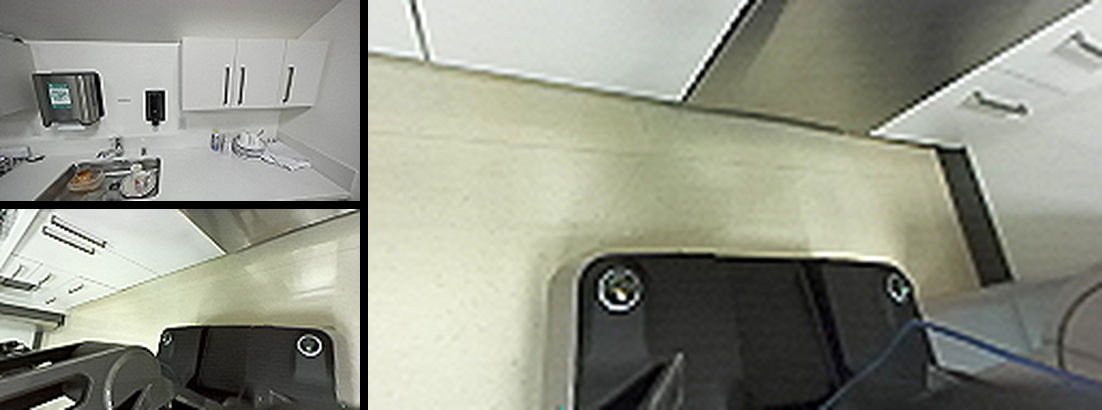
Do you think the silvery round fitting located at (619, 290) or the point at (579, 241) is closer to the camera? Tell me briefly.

The silvery round fitting located at (619, 290), by the look of it.

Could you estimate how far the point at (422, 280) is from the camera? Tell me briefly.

Roughly 26.4 in.

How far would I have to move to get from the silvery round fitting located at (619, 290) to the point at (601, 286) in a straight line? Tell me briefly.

Roughly 0.9 in in a straight line.

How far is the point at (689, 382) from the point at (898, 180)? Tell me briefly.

Estimated: 43.8 in.

